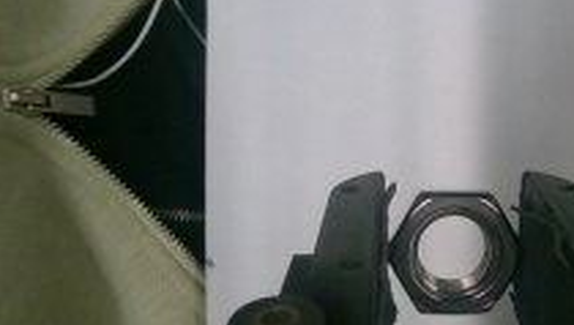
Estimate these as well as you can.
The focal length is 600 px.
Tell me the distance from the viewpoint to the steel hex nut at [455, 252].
about 21.6 cm

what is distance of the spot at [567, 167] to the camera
about 20.9 cm

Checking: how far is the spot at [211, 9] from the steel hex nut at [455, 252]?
about 12.9 cm

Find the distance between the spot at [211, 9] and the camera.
about 23.4 cm

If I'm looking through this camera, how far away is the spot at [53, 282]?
about 25.2 cm

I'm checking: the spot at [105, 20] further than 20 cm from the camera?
yes

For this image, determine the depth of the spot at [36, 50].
about 25.1 cm

